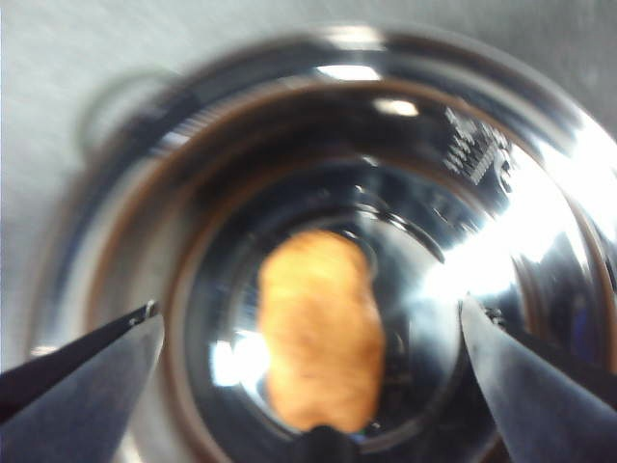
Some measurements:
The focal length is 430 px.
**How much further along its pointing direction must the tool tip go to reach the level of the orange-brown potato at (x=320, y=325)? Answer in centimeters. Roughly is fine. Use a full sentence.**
The approach-axis offset between the TCP and the orange-brown potato at (x=320, y=325) is 4 cm.

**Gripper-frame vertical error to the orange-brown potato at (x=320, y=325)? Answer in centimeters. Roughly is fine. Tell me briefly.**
It's 3 cm down.

